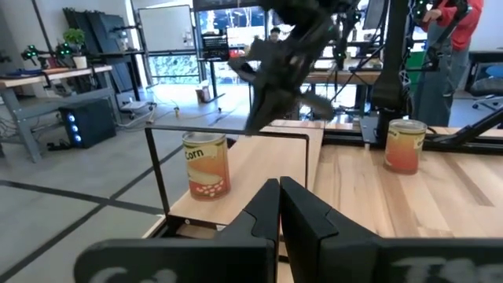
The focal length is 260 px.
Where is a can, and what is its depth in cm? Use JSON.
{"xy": [205, 145], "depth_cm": 36.3}
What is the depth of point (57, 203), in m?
1.898
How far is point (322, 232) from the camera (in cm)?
6.1
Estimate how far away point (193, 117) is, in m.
3.639
